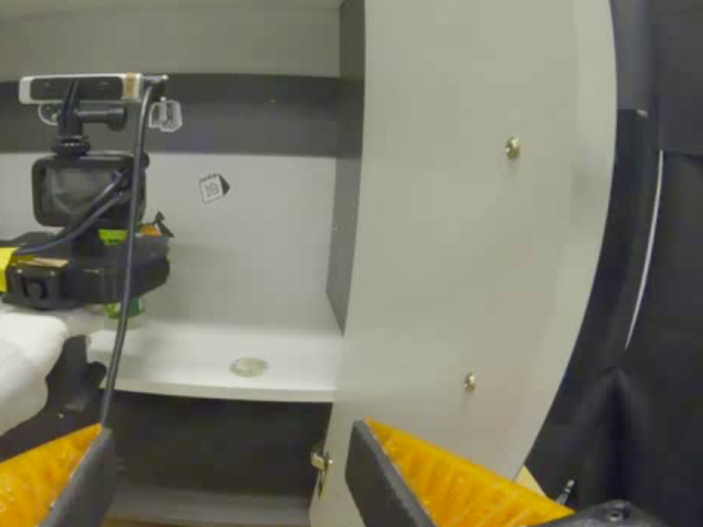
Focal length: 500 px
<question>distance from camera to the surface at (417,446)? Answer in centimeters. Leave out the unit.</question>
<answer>13.2</answer>
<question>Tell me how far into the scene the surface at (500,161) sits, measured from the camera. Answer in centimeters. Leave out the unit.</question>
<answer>17.7</answer>
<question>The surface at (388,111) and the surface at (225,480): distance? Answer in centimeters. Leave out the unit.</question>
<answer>53.0</answer>
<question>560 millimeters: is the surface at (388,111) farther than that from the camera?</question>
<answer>no</answer>
